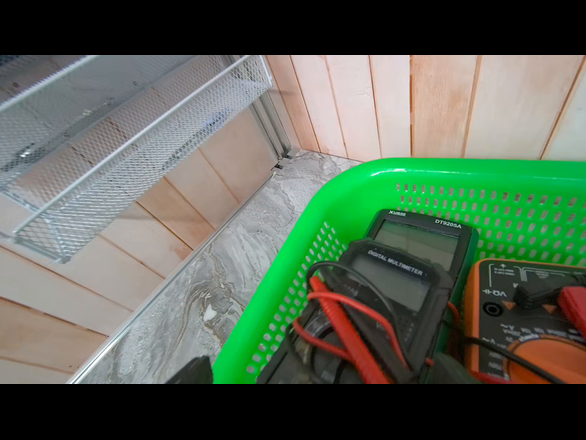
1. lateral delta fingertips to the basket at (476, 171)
right by 115mm
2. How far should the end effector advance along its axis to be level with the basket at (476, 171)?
121mm
